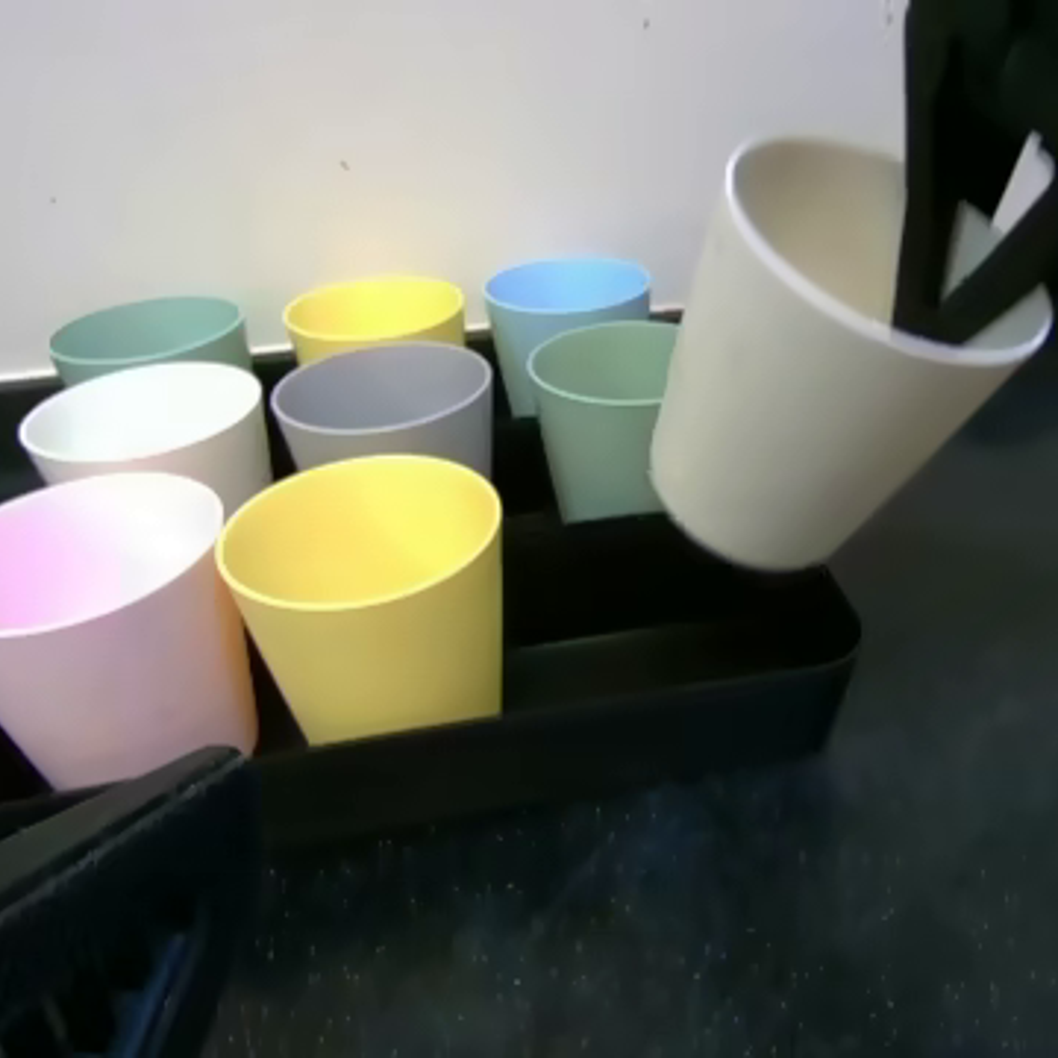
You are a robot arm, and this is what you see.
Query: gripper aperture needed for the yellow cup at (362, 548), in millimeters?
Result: Just about 63 mm.
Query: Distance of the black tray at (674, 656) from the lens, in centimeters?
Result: It's about 33.4 cm away.
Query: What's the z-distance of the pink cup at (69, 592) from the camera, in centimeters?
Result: 27.1 cm or so.
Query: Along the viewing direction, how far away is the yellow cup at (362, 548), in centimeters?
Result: 28.5 cm or so.
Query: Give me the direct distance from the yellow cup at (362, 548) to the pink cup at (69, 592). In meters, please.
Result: Close to 0.083 m.
